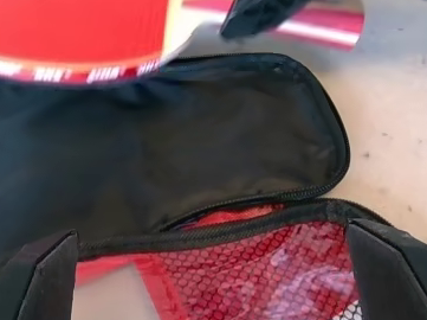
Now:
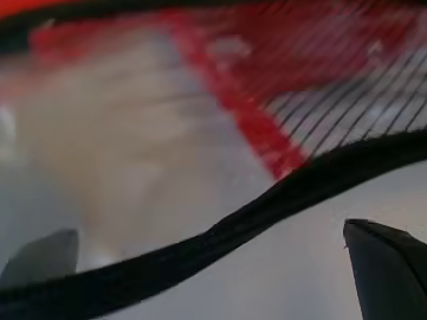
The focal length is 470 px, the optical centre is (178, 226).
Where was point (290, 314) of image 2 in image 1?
out of view
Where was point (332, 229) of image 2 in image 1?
out of view
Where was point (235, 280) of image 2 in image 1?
out of view
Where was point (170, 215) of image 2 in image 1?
out of view
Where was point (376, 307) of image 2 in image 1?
on the gripper
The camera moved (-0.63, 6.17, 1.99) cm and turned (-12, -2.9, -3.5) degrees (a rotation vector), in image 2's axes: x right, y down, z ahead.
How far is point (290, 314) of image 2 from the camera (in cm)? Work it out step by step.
Match in image 1: out of view, so can't triangulate
Depth ≈ 16.0 cm
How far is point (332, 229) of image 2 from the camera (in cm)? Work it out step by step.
Match in image 1: out of view, so can't triangulate
Depth ≈ 16.9 cm
